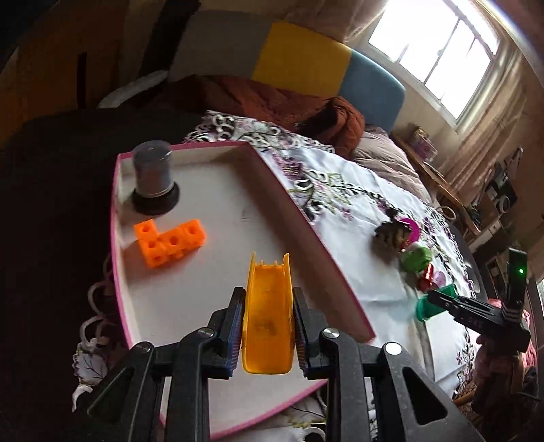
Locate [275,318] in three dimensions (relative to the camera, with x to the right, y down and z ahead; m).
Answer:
(0.004, 0.039, 0.097)

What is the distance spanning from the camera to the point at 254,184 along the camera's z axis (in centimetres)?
27.3

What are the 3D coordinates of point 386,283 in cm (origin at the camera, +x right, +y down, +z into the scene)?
(16.8, 6.4, 25.6)

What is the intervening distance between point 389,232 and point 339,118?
49.2 cm

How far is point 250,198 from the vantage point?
25.5 cm

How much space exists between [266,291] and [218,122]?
332 millimetres

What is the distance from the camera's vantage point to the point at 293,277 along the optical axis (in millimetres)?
206

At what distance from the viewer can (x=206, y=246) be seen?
198 mm

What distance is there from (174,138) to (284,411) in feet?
1.28

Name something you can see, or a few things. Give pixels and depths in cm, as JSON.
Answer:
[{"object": "holder", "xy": [431, 307], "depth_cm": 21.6}, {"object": "pink-rimmed box", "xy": [238, 206], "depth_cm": 24.1}, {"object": "grey capped bottle", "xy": [153, 177], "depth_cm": 17.2}]

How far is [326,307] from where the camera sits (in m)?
0.20

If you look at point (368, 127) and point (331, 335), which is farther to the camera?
point (368, 127)

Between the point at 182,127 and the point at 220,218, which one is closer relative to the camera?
the point at 220,218

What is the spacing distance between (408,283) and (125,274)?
1.228 ft

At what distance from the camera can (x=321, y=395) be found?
145mm

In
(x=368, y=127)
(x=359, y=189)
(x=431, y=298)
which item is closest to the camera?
(x=431, y=298)

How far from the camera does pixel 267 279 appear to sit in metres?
0.11

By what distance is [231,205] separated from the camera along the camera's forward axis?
238 millimetres
